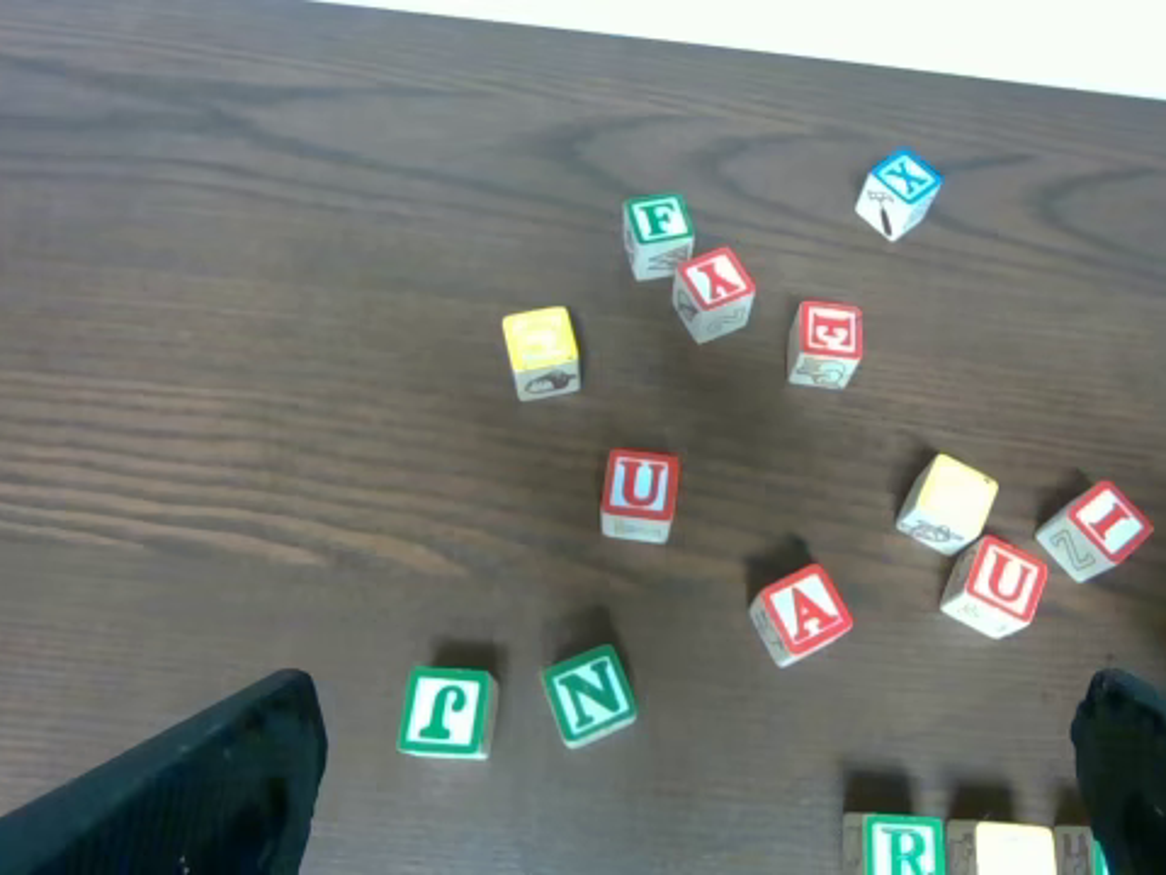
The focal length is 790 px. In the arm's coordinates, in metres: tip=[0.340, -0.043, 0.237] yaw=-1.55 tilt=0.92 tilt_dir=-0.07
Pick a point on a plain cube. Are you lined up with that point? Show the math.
Plain cube: at (943, 514)
Spot straight below the gripper: (620, 795)
Gap right in the picture ≈ 0.135 m
Gap up in the picture ≈ 0.112 m
Picture right, in the arm's axes = (cos(yaw), sin(yaw)) = (cos(-1.55), sin(-1.55)) = (0.021, -1.000)
Picture up, in the arm's axes = (-sin(yaw), cos(yaw)) = (1.000, 0.021)
Move = gap right × picture right + gap up × picture up = 0.135 × (0.021, -1.000) + 0.112 × (1.000, 0.021) = (0.115, -0.133) m
New position = tip + move = (0.340, -0.043) + (0.115, -0.133) = (0.455, -0.176) m
Length of the move = √(0.115² + (-0.133)²) = 0.176 m
Lined up (within 0.02 m)? 0.176 ≥ 0.02, so no
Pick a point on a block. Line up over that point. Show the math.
Block: at (797, 608)
Spot straight below the gripper: (620, 795)
Gap right in the picture ≈ 0.067 m
Gap up in the picture ≈ 0.069 m
Picture right, in the arm's axes = (cos(yaw), sin(yaw)) = (cos(-1.55), sin(-1.55)) = (0.021, -1.000)
Picture up, in the arm's axes = (-sin(yaw), cos(yaw)) = (1.000, 0.021)
Move = gap right × picture right + gap up × picture up = 0.067 × (0.021, -1.000) + 0.069 × (1.000, 0.021) = (0.070, -0.066) m
New position = tip + move = (0.340, -0.043) + (0.070, -0.066) = (0.410, -0.109) m
Length of the move = √(0.070² + (-0.066)²) = 0.096 m
Lined up before moving (within 0.02 m)? 0.096 ≥ 0.02, so no
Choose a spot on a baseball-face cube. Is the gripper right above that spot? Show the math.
Baseball-face cube: at (712, 292)
Spot straight below the gripper: (620, 795)
Gap right in the picture ≈ 0.034 m
Gap up in the picture ≈ 0.219 m
Picture right, in the arm's axes = (cos(yaw), sin(yaw)) = (cos(-1.55), sin(-1.55)) = (0.021, -1.000)
Picture up, in the arm's axes = (-sin(yaw), cos(yaw)) = (1.000, 0.021)
Move = gap right × picture right + gap up × picture up = 0.034 × (0.021, -1.000) + 0.219 × (1.000, 0.021) = (0.220, -0.029) m
New position = tip + move = (0.340, -0.043) + (0.220, -0.029) = (0.560, -0.072) m
Length of the move = √(0.220² + (-0.029)²) = 0.222 m
Lined up (within 0.02 m)? 0.222 ≥ 0.02, so no
